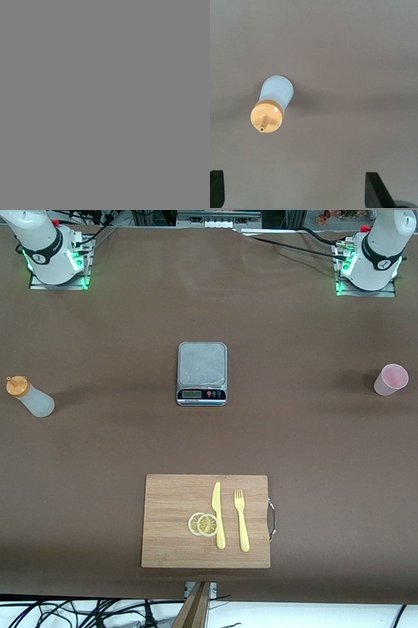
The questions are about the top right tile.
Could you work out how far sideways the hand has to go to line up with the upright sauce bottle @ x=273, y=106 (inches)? left by 2.0 in
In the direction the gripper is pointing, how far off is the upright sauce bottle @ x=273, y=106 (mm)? about 231 mm
